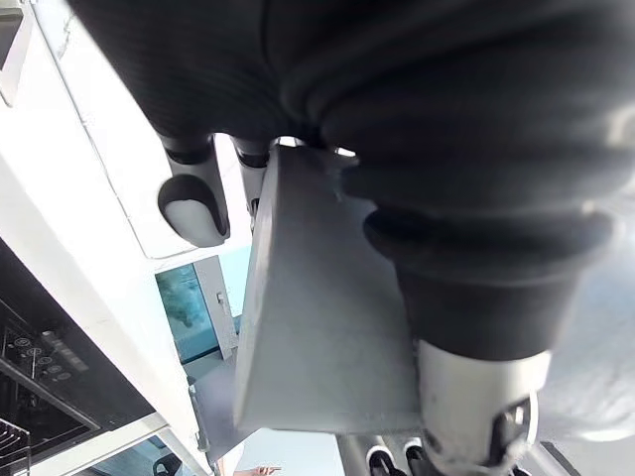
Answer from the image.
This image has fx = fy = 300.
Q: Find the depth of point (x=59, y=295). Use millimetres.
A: That's 286 millimetres.
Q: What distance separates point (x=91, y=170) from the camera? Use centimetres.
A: Maybe 62.1 centimetres.
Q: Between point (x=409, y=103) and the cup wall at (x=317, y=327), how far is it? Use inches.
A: About 2.2 inches.
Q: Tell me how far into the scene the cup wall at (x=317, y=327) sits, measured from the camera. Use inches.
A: Looks like 3.2 inches.
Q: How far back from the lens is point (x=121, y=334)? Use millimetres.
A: It's roughly 396 millimetres from the lens.
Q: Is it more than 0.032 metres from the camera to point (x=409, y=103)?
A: yes
